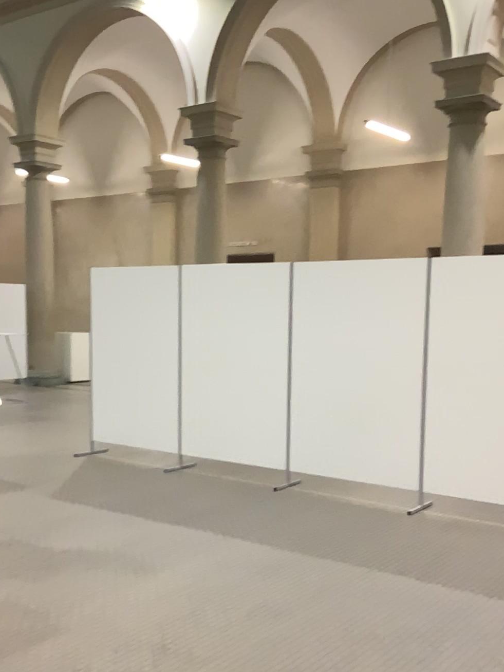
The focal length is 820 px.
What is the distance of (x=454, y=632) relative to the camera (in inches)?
152

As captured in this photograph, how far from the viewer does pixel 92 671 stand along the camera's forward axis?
11.1 ft

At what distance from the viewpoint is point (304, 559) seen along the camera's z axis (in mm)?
4900

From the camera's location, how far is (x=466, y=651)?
3.63 metres

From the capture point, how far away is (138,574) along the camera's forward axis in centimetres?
456

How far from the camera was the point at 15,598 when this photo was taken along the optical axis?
420 cm

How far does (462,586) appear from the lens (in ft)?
14.7
